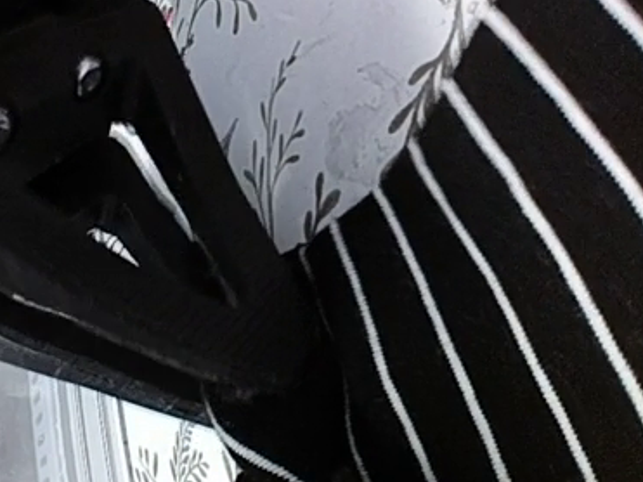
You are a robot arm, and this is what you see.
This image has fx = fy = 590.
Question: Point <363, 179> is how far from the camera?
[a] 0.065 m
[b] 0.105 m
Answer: [b] 0.105 m

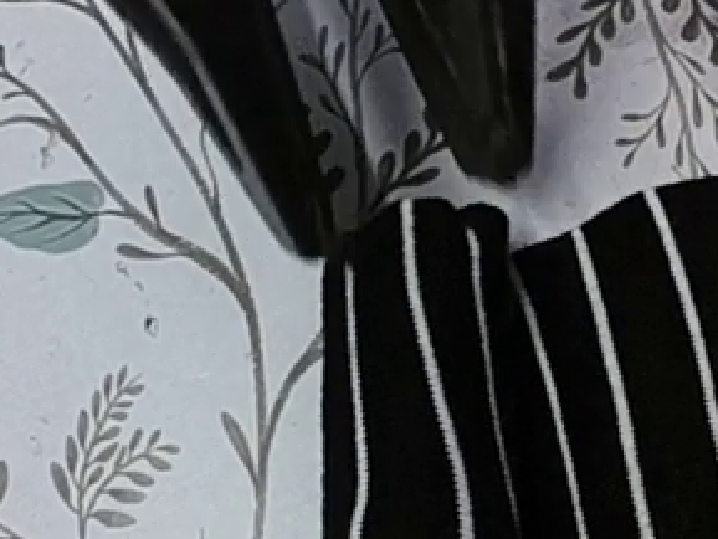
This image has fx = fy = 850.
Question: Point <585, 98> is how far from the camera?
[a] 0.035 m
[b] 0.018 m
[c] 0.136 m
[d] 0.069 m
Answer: [c] 0.136 m

